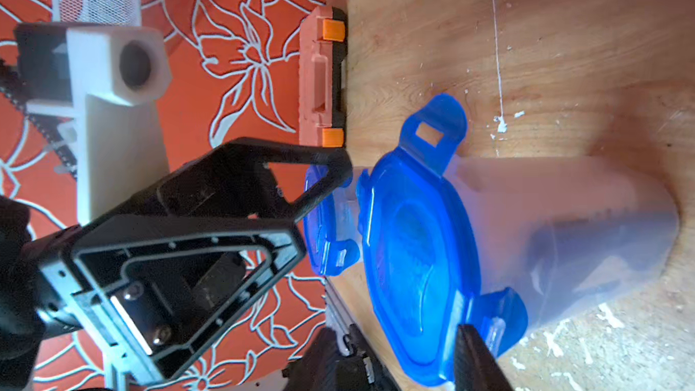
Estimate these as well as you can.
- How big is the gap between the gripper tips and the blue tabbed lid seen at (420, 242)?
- 4.1 centimeters
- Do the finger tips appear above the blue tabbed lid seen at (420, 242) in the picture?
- no
